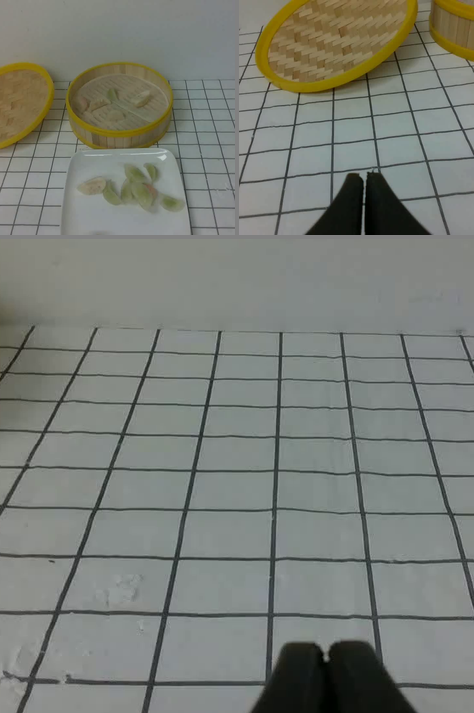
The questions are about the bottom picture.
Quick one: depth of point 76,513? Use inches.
16.3 in
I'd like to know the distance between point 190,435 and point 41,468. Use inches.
3.5 in
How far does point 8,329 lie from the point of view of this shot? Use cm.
61.8 cm
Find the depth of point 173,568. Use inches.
14.6 in
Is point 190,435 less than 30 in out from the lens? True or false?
true
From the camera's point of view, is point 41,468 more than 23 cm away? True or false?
true
